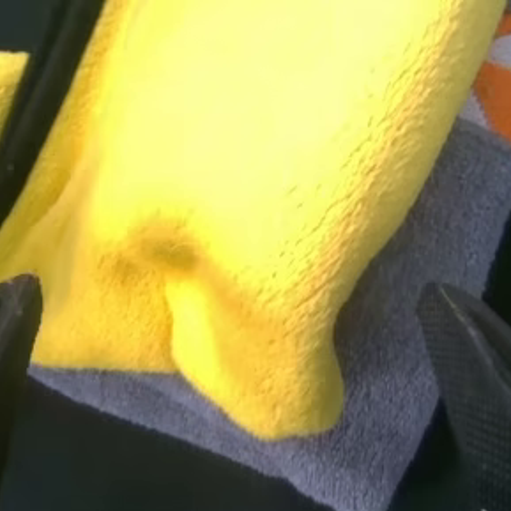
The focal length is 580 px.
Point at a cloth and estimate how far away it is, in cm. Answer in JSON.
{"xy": [205, 218], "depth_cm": 14.0}
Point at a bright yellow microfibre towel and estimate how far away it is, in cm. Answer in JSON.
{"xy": [237, 158], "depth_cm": 13.8}
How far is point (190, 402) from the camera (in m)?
0.209
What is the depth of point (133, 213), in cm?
15.0
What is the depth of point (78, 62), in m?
0.167
